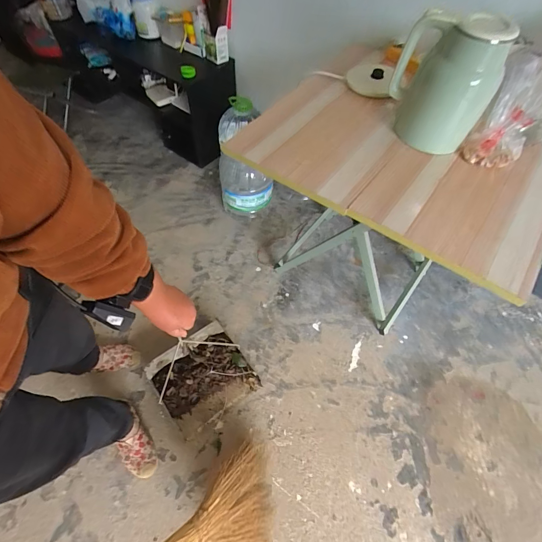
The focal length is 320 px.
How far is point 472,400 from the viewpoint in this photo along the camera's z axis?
114.2 centimetres

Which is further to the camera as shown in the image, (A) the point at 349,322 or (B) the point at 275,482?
(A) the point at 349,322

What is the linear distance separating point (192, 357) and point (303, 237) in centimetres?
69.4

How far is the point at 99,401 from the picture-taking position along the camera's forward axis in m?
0.886

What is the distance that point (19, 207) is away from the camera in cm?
26.4

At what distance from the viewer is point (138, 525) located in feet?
2.863

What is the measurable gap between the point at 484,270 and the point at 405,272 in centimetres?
83.1

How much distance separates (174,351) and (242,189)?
699mm

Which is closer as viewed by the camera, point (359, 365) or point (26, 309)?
point (26, 309)

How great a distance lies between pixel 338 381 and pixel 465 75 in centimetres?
93.4

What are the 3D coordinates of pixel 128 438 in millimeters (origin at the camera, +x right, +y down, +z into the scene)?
(-439, 513, 934)

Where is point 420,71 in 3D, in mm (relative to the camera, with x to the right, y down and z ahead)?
(313, -419, 699)

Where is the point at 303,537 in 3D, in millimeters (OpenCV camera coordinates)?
(89, 754, 885)

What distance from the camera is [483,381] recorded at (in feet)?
3.894

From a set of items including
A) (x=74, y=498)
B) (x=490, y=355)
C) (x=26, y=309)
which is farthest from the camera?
(x=490, y=355)

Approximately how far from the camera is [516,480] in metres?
1.028

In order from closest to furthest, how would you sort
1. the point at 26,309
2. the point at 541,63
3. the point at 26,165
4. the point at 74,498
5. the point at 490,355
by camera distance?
the point at 26,165 → the point at 26,309 → the point at 541,63 → the point at 74,498 → the point at 490,355

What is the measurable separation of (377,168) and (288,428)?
832 millimetres

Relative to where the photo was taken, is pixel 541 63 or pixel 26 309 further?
pixel 541 63

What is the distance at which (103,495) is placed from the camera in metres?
0.908

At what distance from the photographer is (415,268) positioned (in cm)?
139.1

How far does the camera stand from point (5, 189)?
0.243 metres

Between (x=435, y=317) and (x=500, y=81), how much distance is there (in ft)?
2.755
